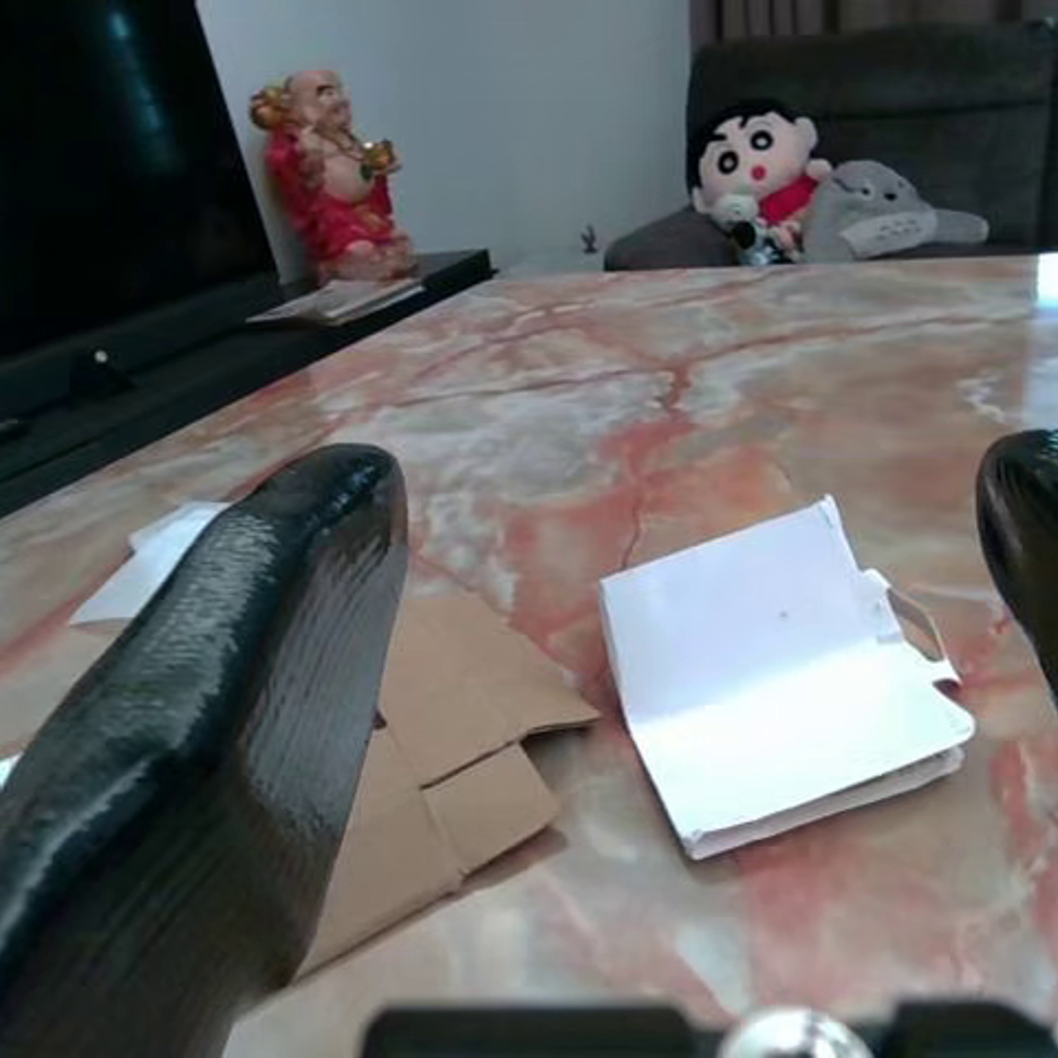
Could you tell me the width of the folded paper?

0.093 m

Depth to the folded paper, please.

0.278 m

